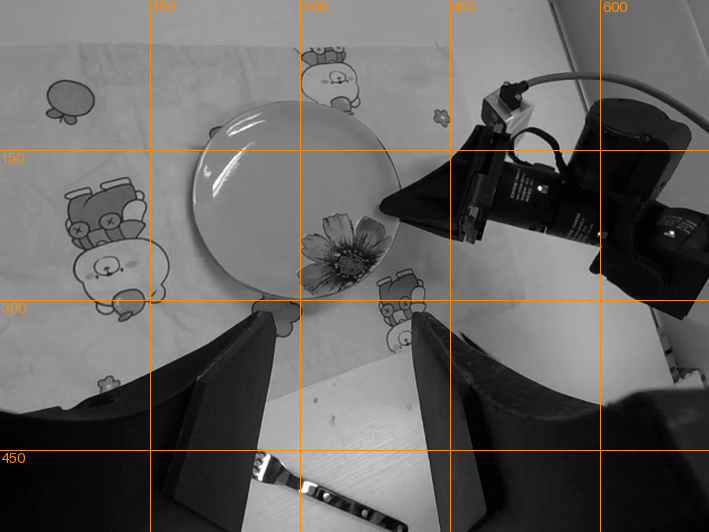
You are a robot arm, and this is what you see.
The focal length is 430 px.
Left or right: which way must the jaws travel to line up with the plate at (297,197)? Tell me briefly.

left

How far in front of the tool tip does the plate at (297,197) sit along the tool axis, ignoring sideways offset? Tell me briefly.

26.1 centimetres ahead.

